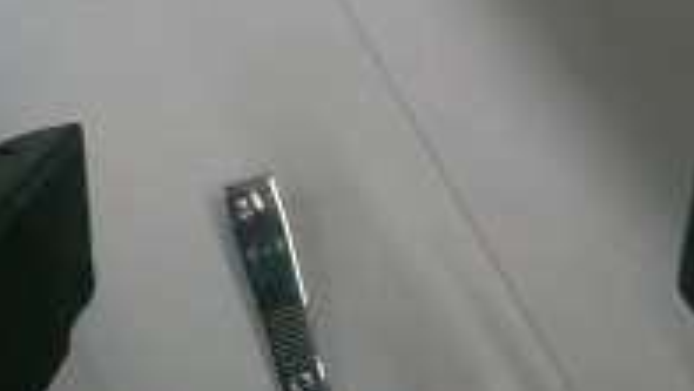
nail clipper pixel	column 280, row 304
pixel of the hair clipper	Not in this picture
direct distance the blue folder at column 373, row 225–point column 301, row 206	Not in view
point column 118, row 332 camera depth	17.3 centimetres
